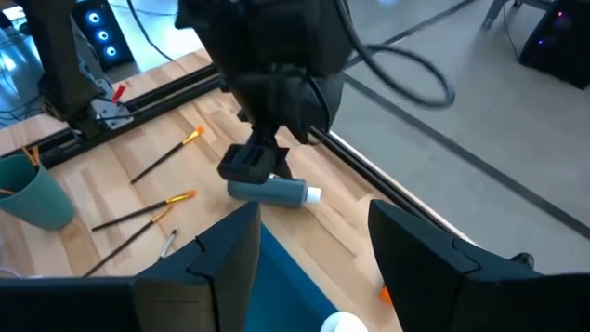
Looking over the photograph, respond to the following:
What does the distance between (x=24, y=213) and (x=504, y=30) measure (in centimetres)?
335.5

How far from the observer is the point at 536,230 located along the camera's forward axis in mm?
1460

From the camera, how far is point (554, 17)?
6.664ft

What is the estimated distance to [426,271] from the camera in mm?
72

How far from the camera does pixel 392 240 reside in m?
0.09

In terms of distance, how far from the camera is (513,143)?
1.81 m

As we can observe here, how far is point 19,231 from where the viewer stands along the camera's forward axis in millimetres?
516

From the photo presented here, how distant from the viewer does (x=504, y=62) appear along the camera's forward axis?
2.32 m

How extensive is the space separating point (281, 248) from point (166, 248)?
0.20 metres

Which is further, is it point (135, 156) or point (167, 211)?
point (135, 156)

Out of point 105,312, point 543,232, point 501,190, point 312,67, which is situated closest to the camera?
point 105,312

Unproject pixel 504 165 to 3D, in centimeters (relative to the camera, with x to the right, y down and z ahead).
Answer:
(118.8, -0.6, 170.5)

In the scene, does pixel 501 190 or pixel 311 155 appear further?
pixel 501 190

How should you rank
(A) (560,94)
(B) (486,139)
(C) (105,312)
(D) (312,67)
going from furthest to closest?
(A) (560,94), (B) (486,139), (D) (312,67), (C) (105,312)

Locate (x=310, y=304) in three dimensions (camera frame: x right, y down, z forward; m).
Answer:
(0.023, 0.203, 0.444)

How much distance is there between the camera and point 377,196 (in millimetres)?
564

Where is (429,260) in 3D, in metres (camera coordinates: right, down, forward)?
(0.032, 0.022, 0.071)

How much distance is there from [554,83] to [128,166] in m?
2.76

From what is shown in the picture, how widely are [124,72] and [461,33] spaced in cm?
277.6

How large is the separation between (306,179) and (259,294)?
22.4cm

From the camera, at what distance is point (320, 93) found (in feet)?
0.92

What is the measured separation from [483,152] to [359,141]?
726mm

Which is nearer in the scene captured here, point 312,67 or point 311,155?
point 312,67
